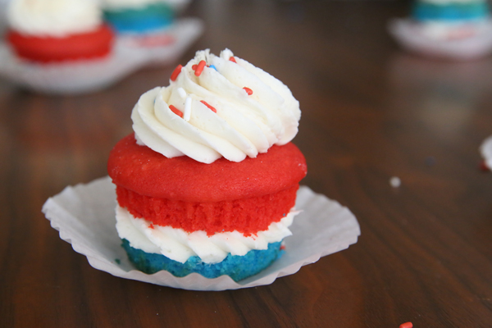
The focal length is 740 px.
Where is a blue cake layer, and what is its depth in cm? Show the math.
Pixel: (203, 268)
Edge pixels: (129, 260), (279, 257)
Apparent size = √((279 − 129)² + (260 − 257)²) = 150 px
True size ≈ 5.4 cm
Depth = focal length × true size ÷ apparent size = 740 × 5.4 ÷ 150 = 26.6 cm
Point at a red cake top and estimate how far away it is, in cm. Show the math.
Pixel: (202, 175)
Edge pixels: (107, 170), (304, 175)
Apparent size = √((304 − 107)² + (175 − 170)²) = 197 px
True size ≈ 6.8 cm
Depth = focal length × true size ÷ apparent size = 740 × 6.8 ÷ 197 = 25.5 cm
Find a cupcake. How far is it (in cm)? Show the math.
Pixel: (209, 170)
Edge pixels: (178, 275), (242, 59)
Apparent size = √((242 − 178)² + (275 − 59)²) = 225 px
True size ≈ 8.0 cm
Depth = focal length × true size ÷ apparent size = 740 × 8.0 ÷ 225 = 26.3 cm
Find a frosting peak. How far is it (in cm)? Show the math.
Pixel: (216, 111)
Edge pixels: (132, 116), (298, 105)
Apparent size = √((298 − 132)² + (116 − 105)²) = 166 px
True size ≈ 5.9 cm
Depth = focal length × true size ÷ apparent size = 740 × 5.9 ÷ 166 = 26.3 cm
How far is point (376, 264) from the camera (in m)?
0.285
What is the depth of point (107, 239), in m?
0.290
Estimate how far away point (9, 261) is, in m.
0.279
